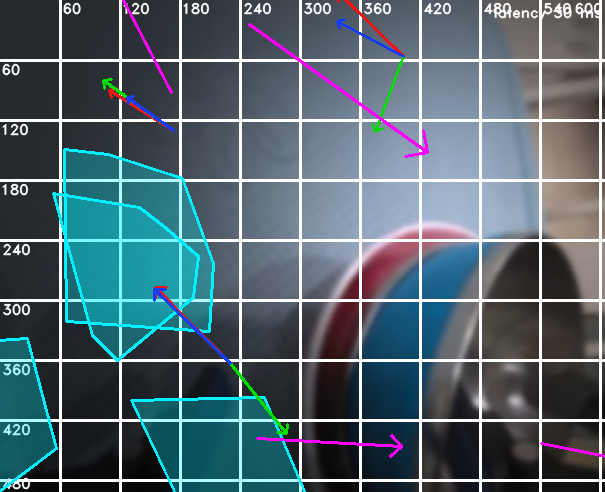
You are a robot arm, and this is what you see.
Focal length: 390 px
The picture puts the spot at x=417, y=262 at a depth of 12 cm.
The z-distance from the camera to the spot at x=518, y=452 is 7 cm.
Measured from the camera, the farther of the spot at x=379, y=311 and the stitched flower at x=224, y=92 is the stitched flower at x=224, y=92.
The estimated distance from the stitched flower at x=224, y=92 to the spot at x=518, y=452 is 19 cm.
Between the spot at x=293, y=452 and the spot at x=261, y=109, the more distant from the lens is the spot at x=261, y=109.
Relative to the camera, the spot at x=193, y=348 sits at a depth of 16 cm.
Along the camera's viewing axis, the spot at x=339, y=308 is 12 cm out.
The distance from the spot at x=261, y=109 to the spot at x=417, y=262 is 12 cm.
